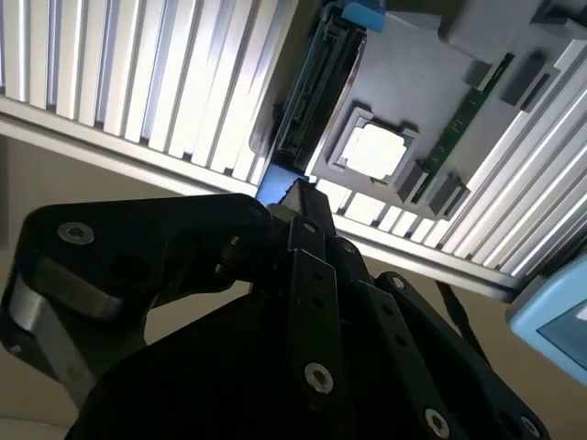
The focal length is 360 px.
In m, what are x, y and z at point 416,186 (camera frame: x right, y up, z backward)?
(0.110, 0.028, -0.319)

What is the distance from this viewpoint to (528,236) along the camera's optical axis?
379 millimetres

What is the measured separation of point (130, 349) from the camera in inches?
2.72

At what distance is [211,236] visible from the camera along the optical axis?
0.099 metres

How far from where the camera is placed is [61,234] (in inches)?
2.85

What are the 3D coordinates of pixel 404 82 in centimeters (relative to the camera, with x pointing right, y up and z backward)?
(9.0, 10.9, -29.2)

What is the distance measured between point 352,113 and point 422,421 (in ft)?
0.865

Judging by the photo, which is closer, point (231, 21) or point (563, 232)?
point (231, 21)

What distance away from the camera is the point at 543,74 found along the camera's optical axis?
0.270m

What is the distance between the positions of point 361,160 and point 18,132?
312mm

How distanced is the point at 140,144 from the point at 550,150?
0.375 m

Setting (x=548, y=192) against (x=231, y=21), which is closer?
(x=231, y=21)

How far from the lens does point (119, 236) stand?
0.079m

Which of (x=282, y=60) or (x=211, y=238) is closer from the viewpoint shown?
(x=211, y=238)

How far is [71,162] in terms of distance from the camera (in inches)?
13.74

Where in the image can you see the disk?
[316,86]

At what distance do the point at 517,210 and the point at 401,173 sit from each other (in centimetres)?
13.4

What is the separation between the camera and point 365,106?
11.91 inches
